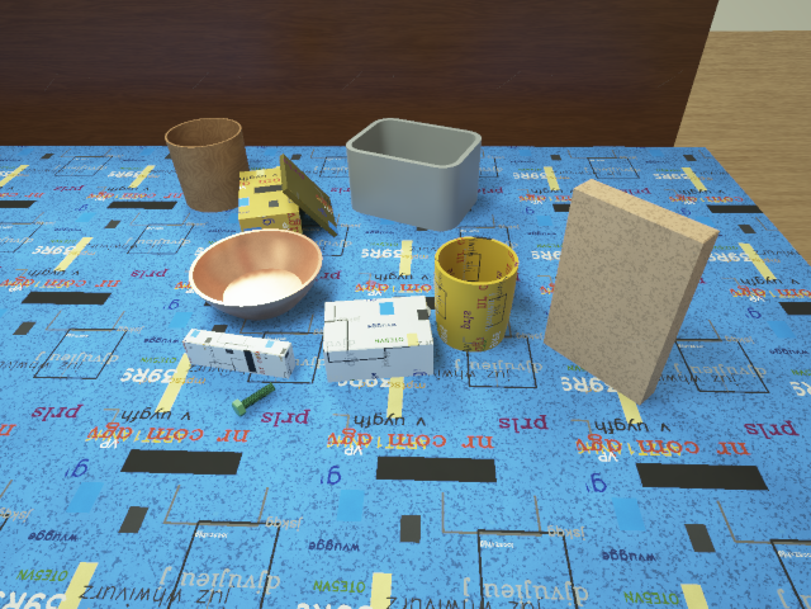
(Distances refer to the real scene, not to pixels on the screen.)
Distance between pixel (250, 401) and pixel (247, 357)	1.6 inches
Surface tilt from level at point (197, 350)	89°
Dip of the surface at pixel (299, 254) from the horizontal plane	57°
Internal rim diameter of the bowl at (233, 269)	4.7 inches
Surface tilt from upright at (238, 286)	89°
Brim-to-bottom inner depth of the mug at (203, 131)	3.3 inches
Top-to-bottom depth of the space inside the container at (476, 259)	3.0 inches
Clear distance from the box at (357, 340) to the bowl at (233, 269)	1.1 inches
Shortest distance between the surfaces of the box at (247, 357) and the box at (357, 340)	1.1 inches
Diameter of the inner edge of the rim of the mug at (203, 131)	3.4 inches
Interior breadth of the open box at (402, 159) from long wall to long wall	3.7 inches
